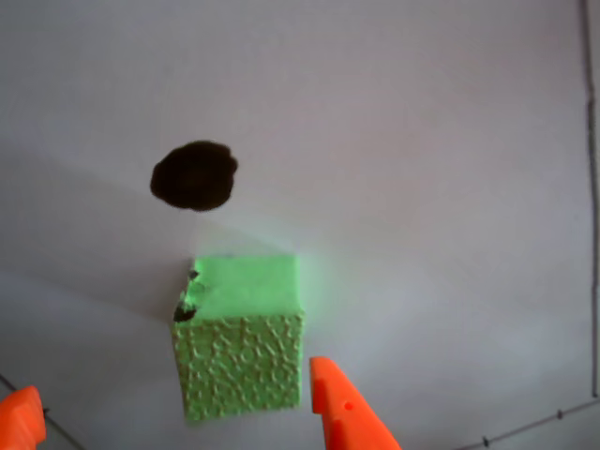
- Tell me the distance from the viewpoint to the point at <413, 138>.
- About 0.102 meters.
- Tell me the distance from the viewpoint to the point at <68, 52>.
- About 0.088 meters.
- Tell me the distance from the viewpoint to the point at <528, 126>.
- About 0.103 meters.
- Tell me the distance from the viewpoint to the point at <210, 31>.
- About 0.088 meters.
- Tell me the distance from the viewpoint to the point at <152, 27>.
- About 0.087 meters.
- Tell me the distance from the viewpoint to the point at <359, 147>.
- About 0.102 meters.
